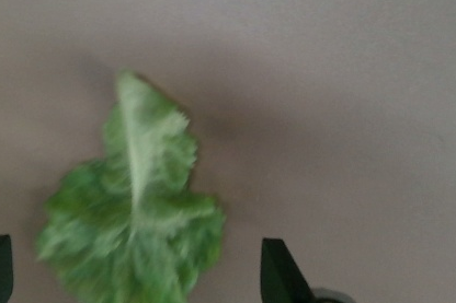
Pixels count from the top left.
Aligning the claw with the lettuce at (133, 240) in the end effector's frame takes 10 mm left and 44 mm down.
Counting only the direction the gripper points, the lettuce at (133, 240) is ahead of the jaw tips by 98 mm.
